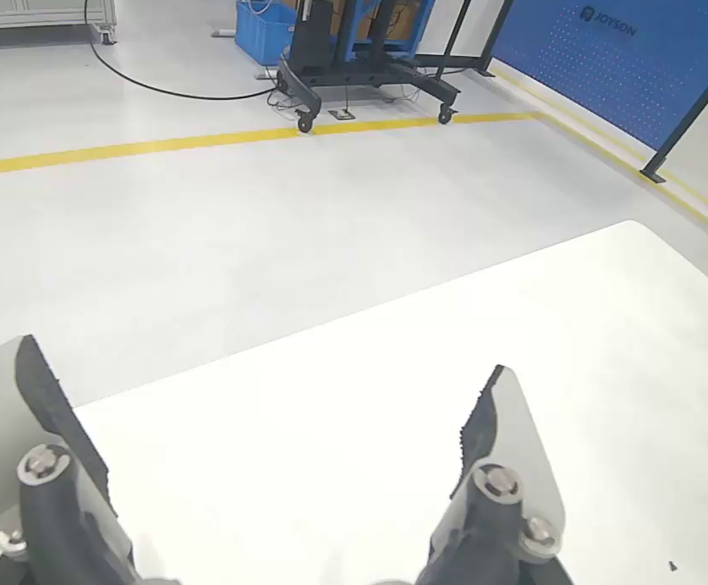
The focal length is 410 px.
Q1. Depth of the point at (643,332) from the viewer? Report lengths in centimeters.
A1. 56.0 cm

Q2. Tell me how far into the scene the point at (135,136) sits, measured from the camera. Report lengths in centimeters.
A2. 171.3 cm

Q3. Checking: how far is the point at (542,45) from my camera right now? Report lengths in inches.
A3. 127.4 in

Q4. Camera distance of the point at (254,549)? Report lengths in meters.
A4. 0.240 m

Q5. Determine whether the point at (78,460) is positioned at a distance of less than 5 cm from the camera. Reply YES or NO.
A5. NO

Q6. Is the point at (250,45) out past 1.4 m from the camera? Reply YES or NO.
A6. YES

